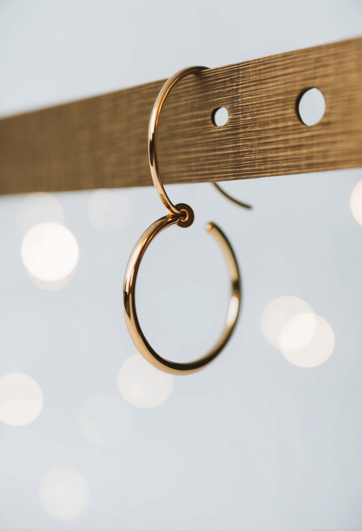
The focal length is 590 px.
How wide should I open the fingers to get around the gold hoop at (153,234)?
1.4 centimeters
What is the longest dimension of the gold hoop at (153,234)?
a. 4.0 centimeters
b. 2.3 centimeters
a. 4.0 centimeters
